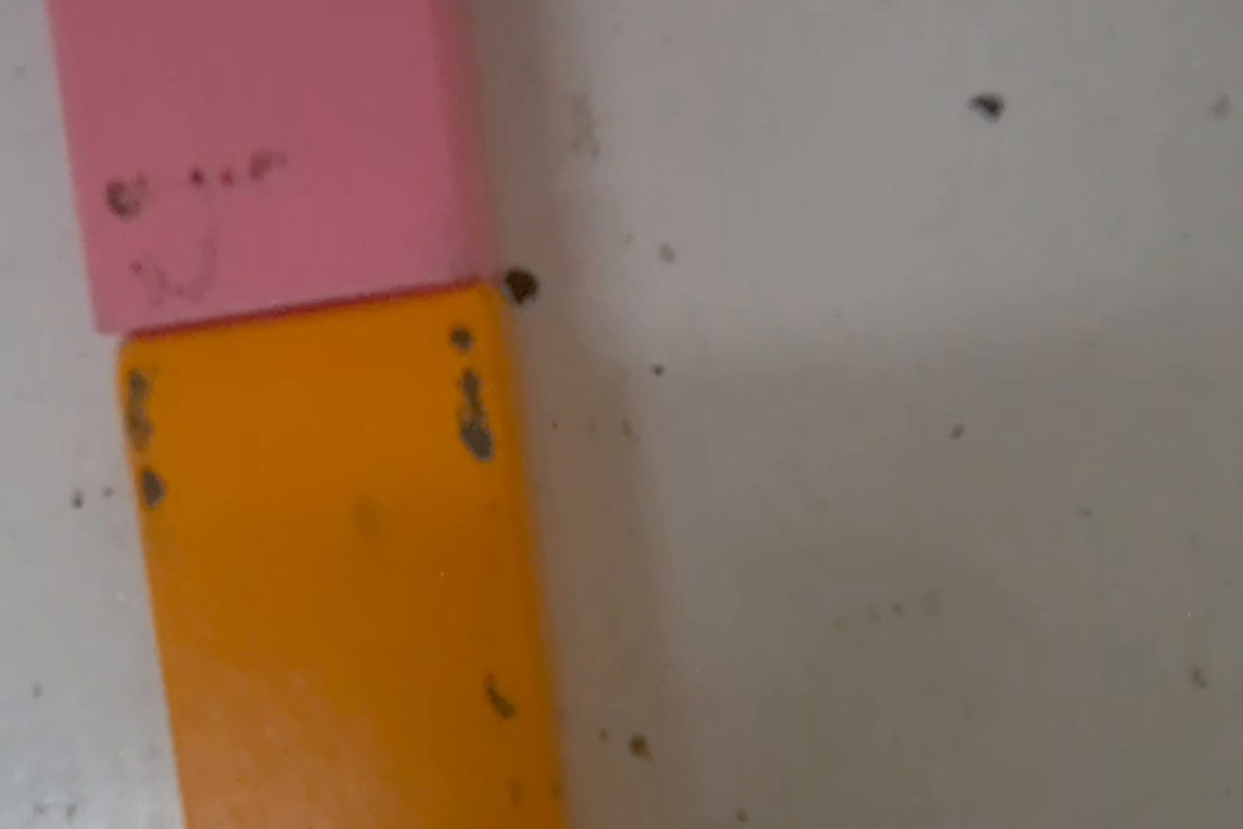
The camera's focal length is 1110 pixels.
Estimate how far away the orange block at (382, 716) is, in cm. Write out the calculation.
Actual span ≈ 2.8 cm
Edges: (174, 746), (549, 693)
Apparent span = √((549 - 174)² + (746 - 693)²) = 379 px
Depth = focal length × actual span / apparent span = 1110 × 2.8 / 379 = 8.2 cm
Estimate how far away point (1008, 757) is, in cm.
9.6
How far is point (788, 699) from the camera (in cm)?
9.7
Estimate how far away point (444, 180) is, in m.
0.08
